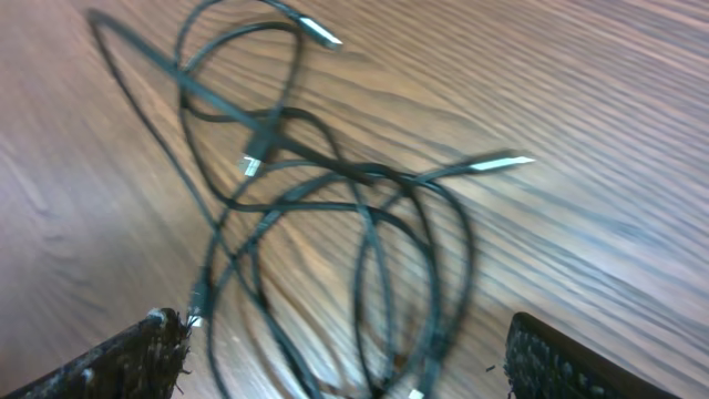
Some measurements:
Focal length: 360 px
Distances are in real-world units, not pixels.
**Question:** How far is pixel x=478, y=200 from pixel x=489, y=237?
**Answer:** It's about 2.1 cm.

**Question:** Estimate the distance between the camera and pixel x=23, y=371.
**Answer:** Roughly 32.5 cm.

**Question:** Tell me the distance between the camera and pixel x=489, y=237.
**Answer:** 19.3 cm or so.

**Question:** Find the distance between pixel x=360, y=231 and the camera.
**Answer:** Its depth is about 22.2 cm.

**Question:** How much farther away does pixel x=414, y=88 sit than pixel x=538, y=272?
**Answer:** It's 4.2 cm deeper.

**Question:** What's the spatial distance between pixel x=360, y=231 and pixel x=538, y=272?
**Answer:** 10.0 cm or so.

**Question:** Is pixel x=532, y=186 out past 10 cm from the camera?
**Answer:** Yes.

